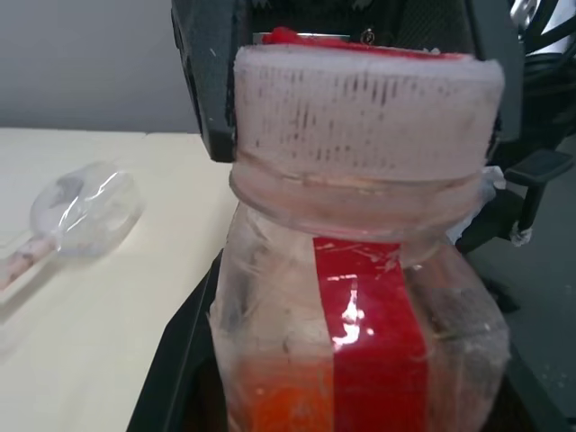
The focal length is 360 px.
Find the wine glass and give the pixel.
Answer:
(85, 209)

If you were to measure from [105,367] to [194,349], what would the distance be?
0.202 metres

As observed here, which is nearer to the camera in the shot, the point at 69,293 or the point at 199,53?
the point at 199,53

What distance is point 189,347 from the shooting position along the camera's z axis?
62 millimetres

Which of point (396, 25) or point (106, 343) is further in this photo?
point (106, 343)

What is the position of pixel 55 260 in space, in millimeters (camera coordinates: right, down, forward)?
(-205, 37, 308)

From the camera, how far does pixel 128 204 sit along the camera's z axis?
37.5cm

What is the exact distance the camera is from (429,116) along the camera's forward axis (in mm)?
55

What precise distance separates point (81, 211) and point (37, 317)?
100 millimetres

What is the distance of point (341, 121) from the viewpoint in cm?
5.5

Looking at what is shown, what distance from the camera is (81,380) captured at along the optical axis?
215mm

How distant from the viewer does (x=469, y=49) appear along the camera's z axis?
0.065 meters

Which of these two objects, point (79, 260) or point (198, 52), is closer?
point (198, 52)

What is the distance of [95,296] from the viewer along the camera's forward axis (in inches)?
10.80

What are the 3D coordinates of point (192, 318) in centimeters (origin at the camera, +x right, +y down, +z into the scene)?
(-1.8, 1.9, 6.7)

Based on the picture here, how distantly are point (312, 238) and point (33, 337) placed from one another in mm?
269

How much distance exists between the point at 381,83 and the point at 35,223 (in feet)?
1.053

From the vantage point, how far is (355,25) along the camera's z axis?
10.1 cm
